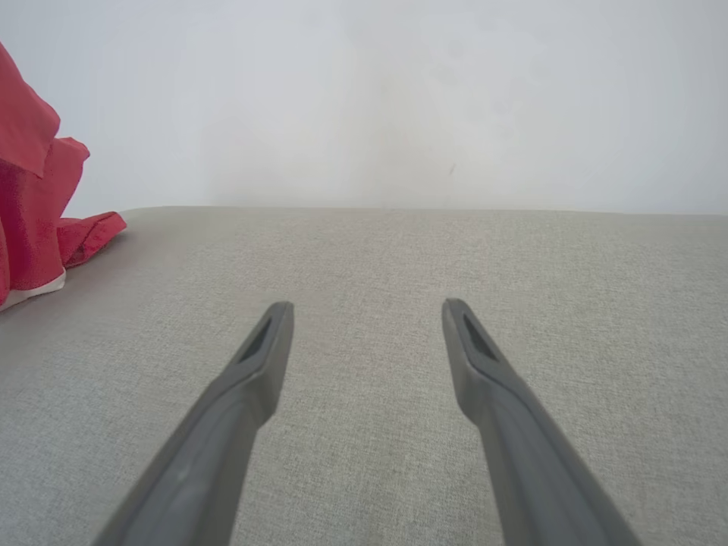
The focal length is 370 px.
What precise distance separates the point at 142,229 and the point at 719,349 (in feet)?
2.09

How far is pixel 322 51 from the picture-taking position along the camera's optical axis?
562 mm

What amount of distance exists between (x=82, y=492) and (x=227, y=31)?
0.63m

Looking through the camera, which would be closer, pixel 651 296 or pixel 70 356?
pixel 651 296

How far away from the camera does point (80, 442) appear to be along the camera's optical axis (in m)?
0.25

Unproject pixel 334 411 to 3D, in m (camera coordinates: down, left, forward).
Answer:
(0.089, 0.019, 0.233)

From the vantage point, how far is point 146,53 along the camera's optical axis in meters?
0.66

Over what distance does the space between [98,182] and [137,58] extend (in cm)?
33.4

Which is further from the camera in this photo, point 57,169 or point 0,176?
point 57,169

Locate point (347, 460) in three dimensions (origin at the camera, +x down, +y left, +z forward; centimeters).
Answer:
(11.0, 1.0, 20.8)

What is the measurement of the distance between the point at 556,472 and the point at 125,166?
96.3 cm

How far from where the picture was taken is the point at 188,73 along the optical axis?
653mm

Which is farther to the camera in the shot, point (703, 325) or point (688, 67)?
point (688, 67)

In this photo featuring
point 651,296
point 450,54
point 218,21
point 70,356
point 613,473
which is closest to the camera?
point 613,473

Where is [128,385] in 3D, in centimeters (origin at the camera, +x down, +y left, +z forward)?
(8.7, 18.2, 28.3)

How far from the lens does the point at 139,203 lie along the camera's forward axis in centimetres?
86.4

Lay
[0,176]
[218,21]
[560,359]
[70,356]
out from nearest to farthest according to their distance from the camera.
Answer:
[560,359] < [70,356] < [0,176] < [218,21]

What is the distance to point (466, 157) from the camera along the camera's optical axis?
57.2cm

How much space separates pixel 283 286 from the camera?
0.35 metres

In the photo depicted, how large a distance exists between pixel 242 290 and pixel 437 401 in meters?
0.22

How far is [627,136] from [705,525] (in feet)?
1.60

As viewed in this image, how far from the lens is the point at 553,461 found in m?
0.06

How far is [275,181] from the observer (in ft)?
2.34
